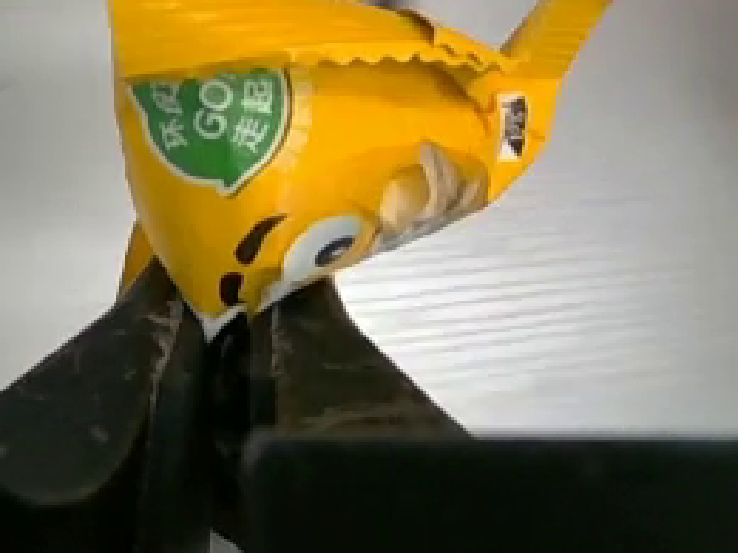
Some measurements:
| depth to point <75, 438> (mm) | 79 |
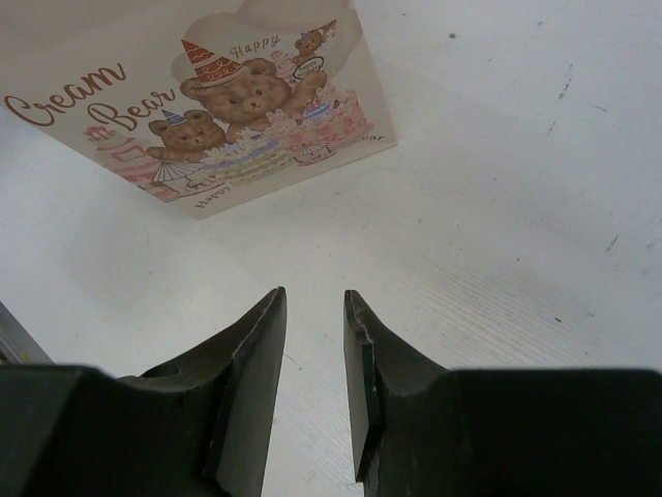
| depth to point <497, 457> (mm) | 30 |
